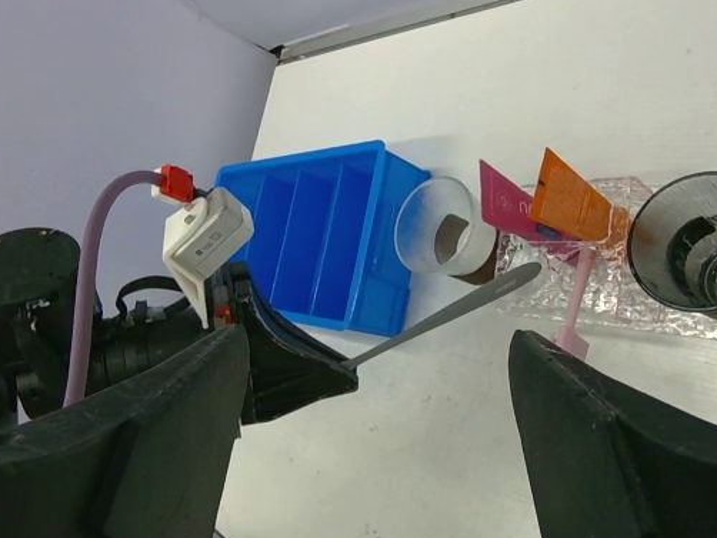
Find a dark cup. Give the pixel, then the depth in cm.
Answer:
(712, 251), 36.7 cm

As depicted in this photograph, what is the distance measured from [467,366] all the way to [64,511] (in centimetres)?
49.4

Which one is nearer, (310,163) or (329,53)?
(310,163)

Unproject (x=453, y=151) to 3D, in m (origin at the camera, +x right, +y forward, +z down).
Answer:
(0.104, 0.613, -0.128)

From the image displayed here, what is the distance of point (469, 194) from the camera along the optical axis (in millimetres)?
438

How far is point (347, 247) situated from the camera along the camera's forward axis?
0.661 meters

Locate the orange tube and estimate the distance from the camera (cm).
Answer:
(572, 199), 35.6 cm

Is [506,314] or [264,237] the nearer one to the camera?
[506,314]

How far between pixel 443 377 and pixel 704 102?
1.083ft

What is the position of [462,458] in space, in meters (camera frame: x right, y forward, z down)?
(0.096, 0.516, 0.176)

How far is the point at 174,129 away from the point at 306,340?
636 mm

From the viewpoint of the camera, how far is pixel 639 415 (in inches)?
3.28

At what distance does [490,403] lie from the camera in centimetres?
50.8

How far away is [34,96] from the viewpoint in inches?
30.79

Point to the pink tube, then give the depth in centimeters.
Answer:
(507,197), 38.7 centimeters

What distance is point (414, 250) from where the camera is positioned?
489 mm

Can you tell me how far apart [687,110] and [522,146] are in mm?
152

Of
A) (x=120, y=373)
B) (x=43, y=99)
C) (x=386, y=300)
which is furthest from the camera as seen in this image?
(x=43, y=99)

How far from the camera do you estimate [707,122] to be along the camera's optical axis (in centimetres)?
42.3

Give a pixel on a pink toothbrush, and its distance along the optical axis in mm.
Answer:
(574, 304), 381 mm

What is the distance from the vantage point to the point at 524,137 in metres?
0.548
